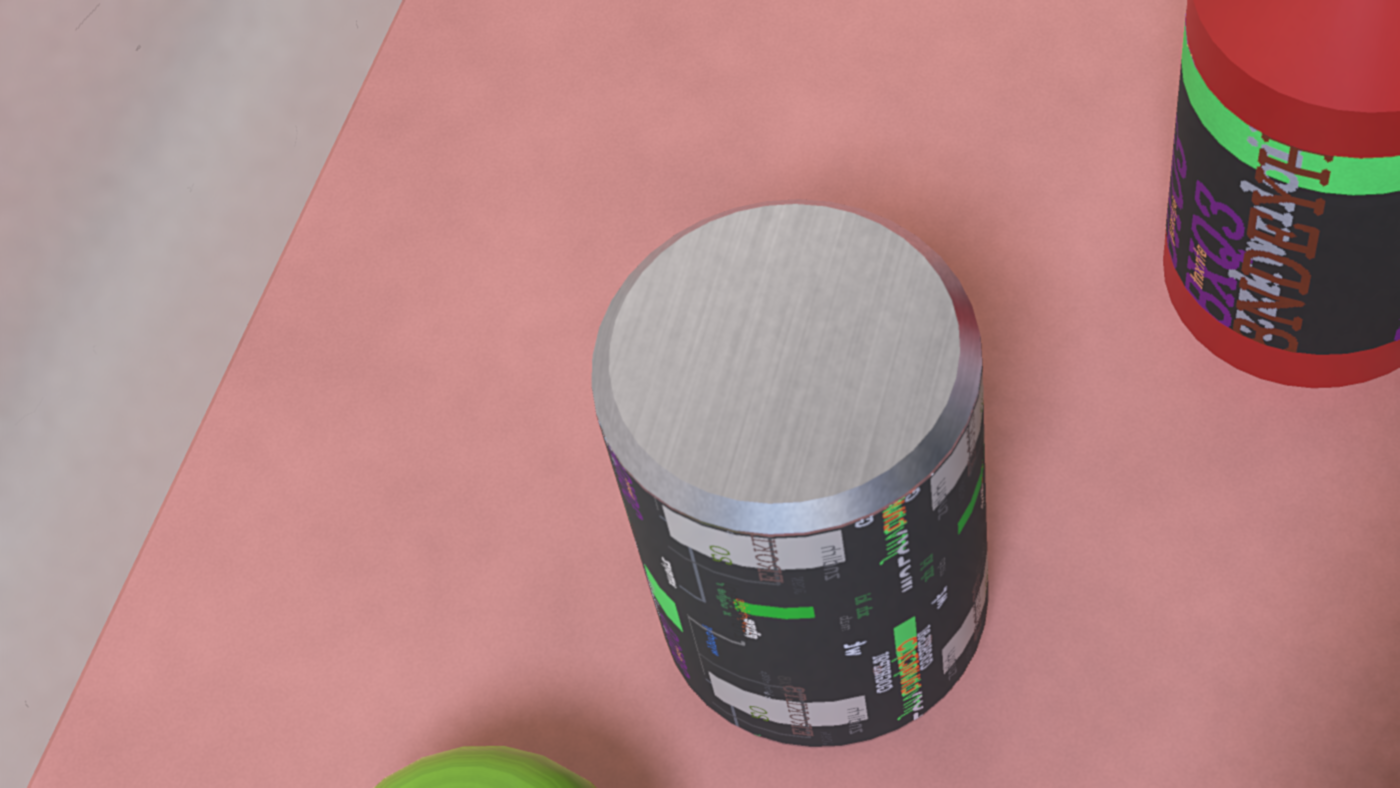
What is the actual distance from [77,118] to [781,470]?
0.25 m

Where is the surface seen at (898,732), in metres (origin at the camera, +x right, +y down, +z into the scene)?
(0.044, 0.074, 0.512)

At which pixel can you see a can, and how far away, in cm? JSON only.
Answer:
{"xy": [802, 466], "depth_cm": 42.3}

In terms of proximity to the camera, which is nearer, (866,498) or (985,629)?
(866,498)

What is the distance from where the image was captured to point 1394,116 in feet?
1.49

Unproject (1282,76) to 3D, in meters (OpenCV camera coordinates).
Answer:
(0.114, -0.062, 0.458)

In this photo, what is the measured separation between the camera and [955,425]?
427 millimetres

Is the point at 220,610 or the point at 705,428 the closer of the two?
the point at 705,428

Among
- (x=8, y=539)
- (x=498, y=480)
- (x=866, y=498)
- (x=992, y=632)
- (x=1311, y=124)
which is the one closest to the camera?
(x=866, y=498)

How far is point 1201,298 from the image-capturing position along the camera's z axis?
53.9cm

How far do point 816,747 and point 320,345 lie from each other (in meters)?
0.17

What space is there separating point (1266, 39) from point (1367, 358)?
0.11 metres

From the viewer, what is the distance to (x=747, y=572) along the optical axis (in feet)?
1.43

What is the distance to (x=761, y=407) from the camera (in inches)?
16.95

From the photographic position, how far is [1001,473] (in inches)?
21.34

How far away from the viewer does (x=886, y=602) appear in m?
0.45

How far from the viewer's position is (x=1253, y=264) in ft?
1.68

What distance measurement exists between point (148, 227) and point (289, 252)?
0.185 feet
